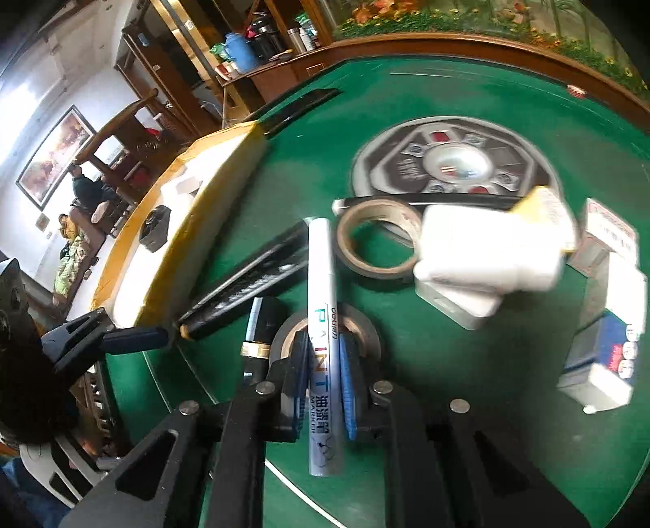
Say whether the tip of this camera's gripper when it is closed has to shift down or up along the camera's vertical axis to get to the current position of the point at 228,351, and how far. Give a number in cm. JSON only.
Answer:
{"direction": "down", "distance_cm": 2.1}

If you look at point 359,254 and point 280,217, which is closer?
point 359,254

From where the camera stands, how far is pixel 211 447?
2.40 inches

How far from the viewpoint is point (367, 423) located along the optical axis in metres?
0.065

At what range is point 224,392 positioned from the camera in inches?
5.98

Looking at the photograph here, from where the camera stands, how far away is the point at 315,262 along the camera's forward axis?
0.141 m

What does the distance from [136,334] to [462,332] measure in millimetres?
209

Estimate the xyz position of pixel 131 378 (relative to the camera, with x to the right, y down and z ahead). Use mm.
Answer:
(-205, 112, 189)

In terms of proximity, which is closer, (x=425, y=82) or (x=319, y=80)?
(x=425, y=82)

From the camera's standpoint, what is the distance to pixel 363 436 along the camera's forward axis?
64mm

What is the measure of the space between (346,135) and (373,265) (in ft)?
0.612

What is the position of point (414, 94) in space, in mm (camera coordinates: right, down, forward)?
(132, -261, 276)

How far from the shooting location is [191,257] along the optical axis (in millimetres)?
196

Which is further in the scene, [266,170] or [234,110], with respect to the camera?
[234,110]

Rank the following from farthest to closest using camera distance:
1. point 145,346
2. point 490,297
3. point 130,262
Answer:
1. point 130,262
2. point 145,346
3. point 490,297

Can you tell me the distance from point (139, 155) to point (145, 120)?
3.959 m

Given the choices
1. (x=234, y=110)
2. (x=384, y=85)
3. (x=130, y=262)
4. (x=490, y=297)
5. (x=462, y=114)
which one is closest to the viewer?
(x=490, y=297)

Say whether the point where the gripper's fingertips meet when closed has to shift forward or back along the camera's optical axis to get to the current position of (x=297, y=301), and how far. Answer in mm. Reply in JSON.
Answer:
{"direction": "forward", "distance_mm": 40}

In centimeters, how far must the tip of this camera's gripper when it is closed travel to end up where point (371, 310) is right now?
3.6

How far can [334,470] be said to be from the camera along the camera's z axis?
8.1cm

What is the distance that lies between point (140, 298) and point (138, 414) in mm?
138

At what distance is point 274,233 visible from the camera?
0.702ft

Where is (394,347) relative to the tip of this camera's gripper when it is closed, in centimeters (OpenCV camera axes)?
(3.8, 0.5, 0.3)

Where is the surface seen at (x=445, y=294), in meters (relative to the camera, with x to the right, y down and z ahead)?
(0.059, 0.010, 0.111)

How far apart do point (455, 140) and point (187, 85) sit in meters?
3.891

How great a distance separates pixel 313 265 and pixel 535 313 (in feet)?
0.452

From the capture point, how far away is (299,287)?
6.81 inches
